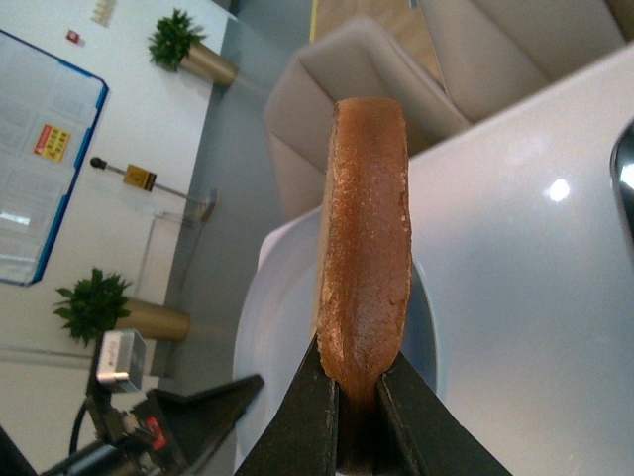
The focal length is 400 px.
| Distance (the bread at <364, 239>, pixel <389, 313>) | 1.7 cm |
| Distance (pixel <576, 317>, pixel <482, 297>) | 10.7 cm |
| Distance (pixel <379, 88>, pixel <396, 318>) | 68.0 cm |
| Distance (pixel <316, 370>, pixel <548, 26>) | 72.2 cm |
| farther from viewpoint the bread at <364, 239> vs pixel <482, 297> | Pixel <482, 297> |
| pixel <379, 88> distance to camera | 69.1 cm |
